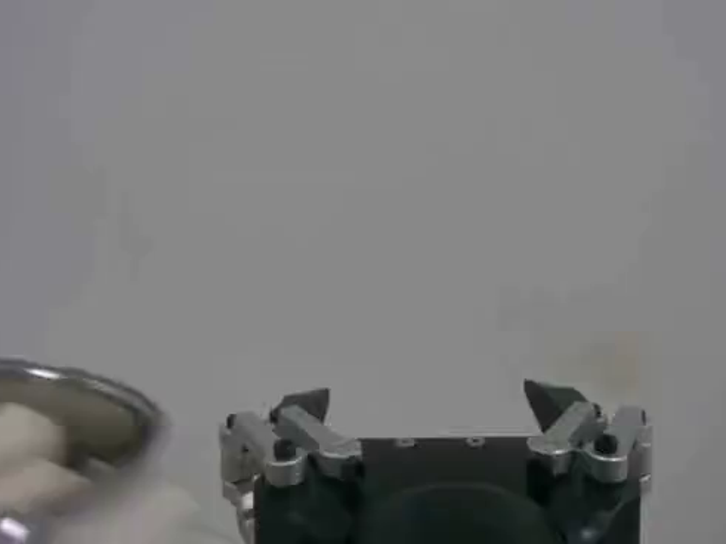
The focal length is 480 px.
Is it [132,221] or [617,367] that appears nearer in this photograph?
[617,367]

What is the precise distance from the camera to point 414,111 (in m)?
0.567

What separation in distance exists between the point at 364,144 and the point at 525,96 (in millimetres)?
195

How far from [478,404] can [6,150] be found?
2.359ft

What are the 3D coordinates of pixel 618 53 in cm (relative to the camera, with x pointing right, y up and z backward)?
(28.8, 24.5, -51.8)

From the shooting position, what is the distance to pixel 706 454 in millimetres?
488

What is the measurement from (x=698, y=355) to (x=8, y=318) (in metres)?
0.882

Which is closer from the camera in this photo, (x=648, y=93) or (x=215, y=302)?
(x=648, y=93)

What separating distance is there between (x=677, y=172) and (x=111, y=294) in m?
0.713

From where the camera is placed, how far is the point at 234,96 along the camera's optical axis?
0.621 m

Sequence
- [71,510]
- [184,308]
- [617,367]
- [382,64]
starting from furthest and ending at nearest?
[184,308]
[382,64]
[617,367]
[71,510]

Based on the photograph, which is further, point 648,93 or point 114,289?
point 114,289

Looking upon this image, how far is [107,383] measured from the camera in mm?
460

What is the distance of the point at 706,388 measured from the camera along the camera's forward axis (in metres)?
0.492

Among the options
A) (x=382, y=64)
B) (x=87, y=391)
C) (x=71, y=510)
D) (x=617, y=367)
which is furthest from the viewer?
(x=382, y=64)

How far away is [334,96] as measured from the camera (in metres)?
0.589

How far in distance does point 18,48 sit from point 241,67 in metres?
0.328

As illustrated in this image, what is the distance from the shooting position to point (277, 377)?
602 millimetres

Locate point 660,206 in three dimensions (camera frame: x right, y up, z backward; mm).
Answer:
(332, 74, -509)

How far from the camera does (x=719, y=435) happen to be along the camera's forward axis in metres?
0.486

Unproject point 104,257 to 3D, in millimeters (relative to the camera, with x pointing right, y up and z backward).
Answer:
(-341, 18, -667)

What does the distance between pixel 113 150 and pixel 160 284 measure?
19.0cm

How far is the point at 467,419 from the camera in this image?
0.547 m
